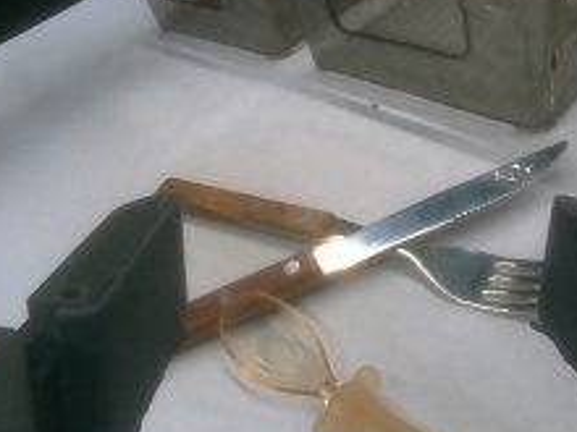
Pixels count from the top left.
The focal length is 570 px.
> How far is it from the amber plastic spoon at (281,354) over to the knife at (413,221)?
7.0 cm
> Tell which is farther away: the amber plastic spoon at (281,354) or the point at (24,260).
The point at (24,260)
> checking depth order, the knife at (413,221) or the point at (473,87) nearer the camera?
The knife at (413,221)
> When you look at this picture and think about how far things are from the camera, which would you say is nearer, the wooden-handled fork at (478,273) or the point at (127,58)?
The wooden-handled fork at (478,273)
